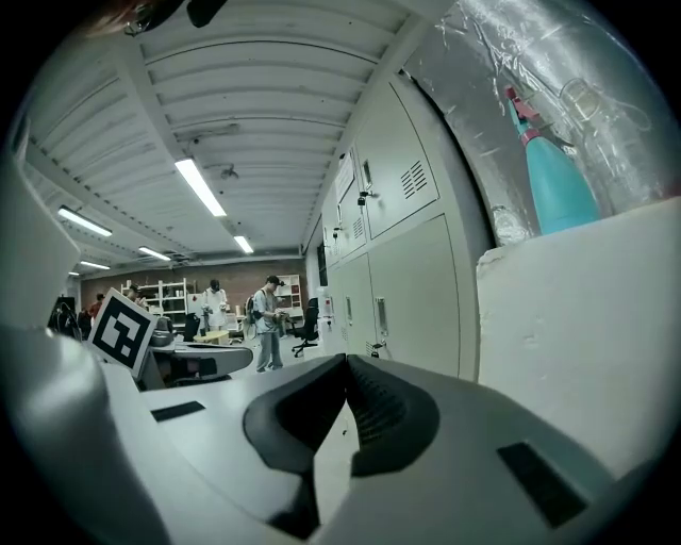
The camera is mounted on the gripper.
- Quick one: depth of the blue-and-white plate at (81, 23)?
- Not in the image.
